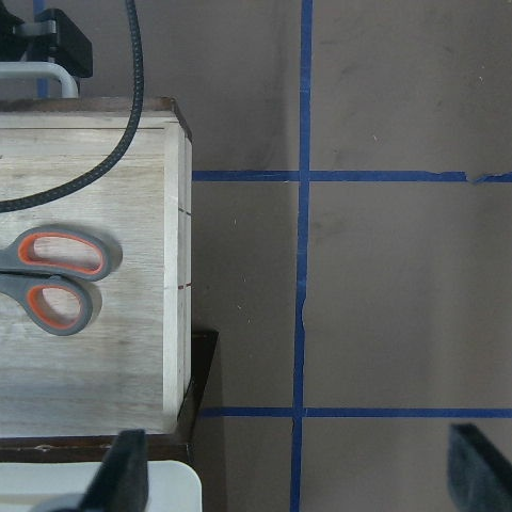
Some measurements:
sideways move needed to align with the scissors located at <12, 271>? 19.3 cm left
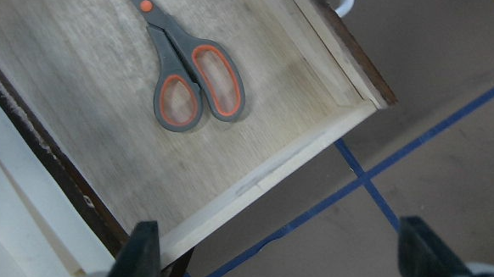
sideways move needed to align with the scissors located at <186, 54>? 6.4 cm left
